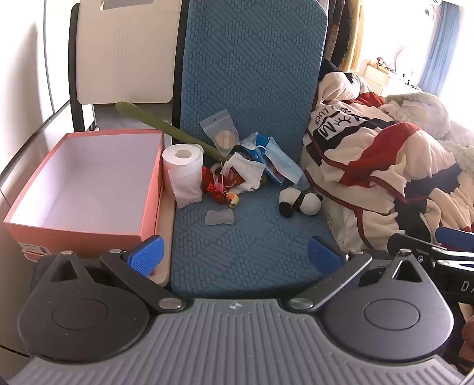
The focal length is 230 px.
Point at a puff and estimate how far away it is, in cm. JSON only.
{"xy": [226, 142], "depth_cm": 56.4}
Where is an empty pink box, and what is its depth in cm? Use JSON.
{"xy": [83, 181], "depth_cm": 50.8}
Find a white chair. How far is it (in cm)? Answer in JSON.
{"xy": [124, 59], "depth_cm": 44.1}
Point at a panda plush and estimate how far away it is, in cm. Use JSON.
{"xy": [301, 203], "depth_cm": 51.9}
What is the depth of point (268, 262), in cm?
42.6
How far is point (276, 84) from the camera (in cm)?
52.8
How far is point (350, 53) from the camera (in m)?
1.34
